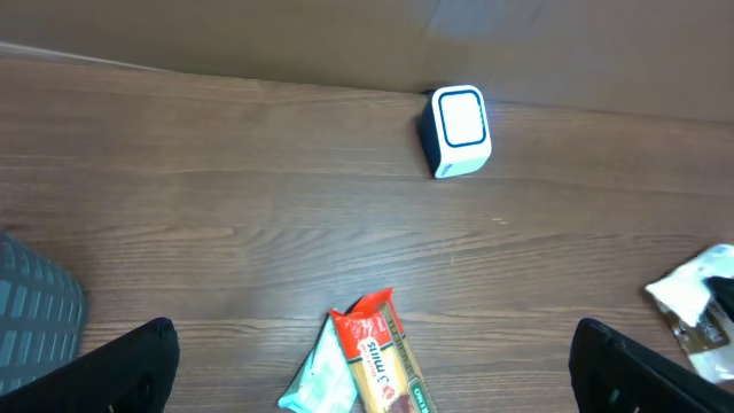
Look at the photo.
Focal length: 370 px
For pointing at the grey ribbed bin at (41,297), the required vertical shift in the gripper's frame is down.
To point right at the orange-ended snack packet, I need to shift 0 inches right and 12 inches down.
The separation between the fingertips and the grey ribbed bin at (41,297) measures 16 inches.
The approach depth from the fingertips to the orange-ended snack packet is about 11 inches.
